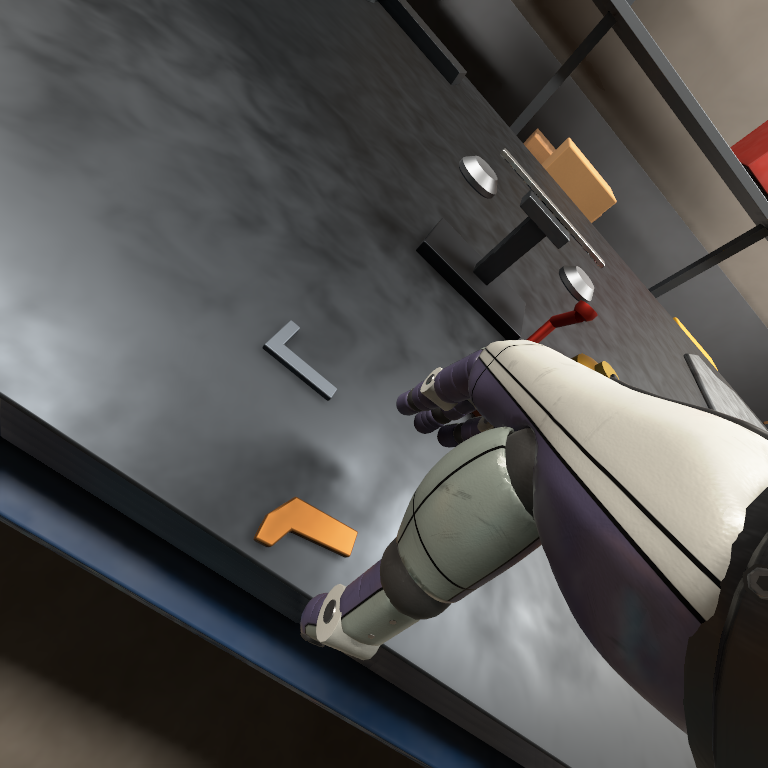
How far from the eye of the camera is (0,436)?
20.4 centimetres

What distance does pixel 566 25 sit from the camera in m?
2.216

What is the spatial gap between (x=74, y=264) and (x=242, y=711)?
102.0cm

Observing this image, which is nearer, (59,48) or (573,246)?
(59,48)

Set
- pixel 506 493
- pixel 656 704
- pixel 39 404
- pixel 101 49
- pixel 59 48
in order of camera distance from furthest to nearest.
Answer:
pixel 101 49 → pixel 59 48 → pixel 39 404 → pixel 506 493 → pixel 656 704

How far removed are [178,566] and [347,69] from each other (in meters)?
0.761

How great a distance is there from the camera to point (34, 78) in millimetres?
234

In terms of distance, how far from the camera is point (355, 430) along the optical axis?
0.838 ft

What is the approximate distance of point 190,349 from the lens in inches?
8.32

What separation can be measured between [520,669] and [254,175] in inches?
18.02

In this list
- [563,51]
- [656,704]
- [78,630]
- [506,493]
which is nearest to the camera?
[656,704]

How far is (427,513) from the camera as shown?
86 millimetres

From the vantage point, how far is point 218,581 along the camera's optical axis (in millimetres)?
233

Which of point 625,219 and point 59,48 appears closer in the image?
point 59,48

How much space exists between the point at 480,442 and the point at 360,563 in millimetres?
164

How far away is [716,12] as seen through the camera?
198.8cm

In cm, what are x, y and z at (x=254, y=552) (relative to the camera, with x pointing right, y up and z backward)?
(-6.8, -8.8, -18.2)

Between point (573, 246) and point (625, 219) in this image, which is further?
point (625, 219)

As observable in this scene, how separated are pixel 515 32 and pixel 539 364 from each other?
3256 millimetres

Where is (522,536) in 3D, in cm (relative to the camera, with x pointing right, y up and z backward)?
(3.0, -3.3, -7.6)

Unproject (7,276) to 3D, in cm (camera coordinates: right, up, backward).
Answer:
(-19.0, 5.4, -17.4)

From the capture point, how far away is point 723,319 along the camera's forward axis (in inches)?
112.58

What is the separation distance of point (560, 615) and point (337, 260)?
372 mm
